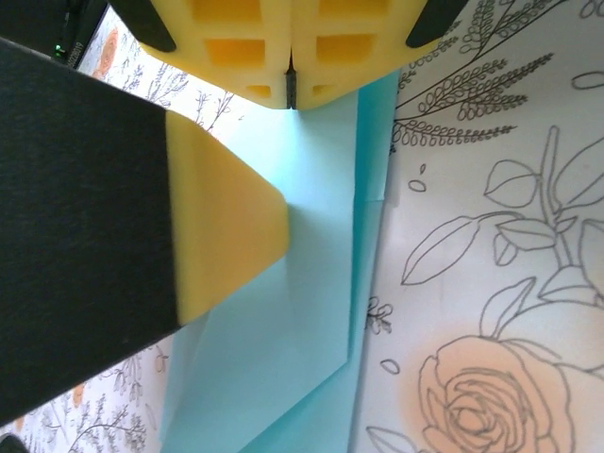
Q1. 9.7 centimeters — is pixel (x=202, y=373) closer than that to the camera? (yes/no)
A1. no

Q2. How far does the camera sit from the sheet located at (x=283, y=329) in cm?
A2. approx. 10.5 centimeters

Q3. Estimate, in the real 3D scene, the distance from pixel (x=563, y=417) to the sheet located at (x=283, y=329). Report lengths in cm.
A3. approx. 6.6 centimeters

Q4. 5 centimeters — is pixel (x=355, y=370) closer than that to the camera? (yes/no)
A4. no

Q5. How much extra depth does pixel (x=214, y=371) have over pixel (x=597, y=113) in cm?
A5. approx. 6.8 centimeters

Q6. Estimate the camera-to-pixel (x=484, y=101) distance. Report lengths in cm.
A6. approx. 7.4 centimeters

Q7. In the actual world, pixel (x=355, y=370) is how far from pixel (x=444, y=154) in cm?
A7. approx. 5.4 centimeters

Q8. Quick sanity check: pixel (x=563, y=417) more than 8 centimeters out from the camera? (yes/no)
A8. no

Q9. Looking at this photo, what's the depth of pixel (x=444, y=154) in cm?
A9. approx. 7.9 centimeters

